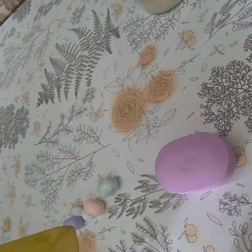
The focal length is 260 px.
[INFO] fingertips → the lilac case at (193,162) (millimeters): 92
